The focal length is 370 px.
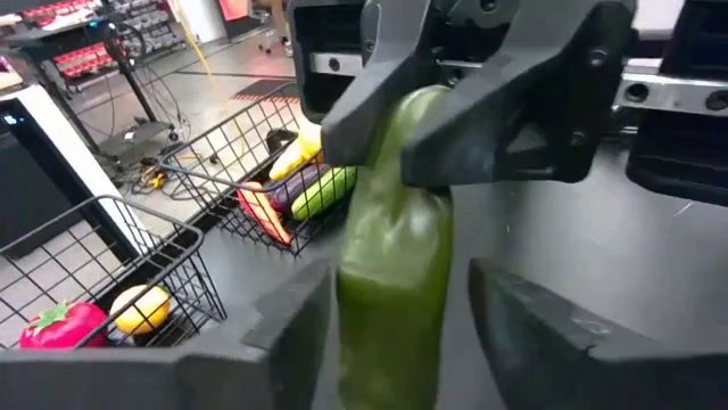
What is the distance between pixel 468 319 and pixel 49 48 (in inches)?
137.23

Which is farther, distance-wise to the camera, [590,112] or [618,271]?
[618,271]

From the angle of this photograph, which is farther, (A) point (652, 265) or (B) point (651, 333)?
(A) point (652, 265)

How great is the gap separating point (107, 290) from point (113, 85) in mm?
4255

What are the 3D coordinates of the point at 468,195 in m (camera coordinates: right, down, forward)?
(0.141, -0.018, 0.514)

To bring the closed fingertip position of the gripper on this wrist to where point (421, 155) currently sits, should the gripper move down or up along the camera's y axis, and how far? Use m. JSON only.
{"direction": "up", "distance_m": 0.031}

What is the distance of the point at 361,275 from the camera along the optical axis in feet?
0.32

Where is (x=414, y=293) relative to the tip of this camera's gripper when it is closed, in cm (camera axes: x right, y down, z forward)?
(0.2, 0.2, -1.6)

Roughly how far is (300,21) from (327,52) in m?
0.02

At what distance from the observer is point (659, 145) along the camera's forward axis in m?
0.13

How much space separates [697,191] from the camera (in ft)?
0.40

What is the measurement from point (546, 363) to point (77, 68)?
436.5 centimetres

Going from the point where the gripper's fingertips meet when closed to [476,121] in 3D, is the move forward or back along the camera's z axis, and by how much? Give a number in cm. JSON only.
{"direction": "back", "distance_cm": 2.0}

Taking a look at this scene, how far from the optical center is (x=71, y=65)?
3.24 m

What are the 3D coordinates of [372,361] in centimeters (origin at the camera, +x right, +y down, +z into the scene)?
(0.1, 4.3, 10.3)

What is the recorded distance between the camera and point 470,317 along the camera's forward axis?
1.195 ft

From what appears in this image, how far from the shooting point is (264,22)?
5.24 meters

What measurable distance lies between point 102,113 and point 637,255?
14.148 ft

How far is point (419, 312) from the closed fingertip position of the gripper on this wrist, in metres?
0.02

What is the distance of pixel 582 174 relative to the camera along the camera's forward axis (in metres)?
0.12

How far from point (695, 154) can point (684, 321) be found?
0.29 meters

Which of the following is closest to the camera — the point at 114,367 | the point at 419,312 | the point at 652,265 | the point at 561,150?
the point at 114,367

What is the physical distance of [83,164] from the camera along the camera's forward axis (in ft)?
4.82

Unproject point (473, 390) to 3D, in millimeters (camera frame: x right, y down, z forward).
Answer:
(90, 153, 309)

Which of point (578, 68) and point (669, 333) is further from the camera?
point (669, 333)

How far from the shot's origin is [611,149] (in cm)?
53.8

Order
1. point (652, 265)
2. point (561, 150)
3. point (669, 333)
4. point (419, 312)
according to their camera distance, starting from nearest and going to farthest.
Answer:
point (419, 312) < point (561, 150) < point (669, 333) < point (652, 265)
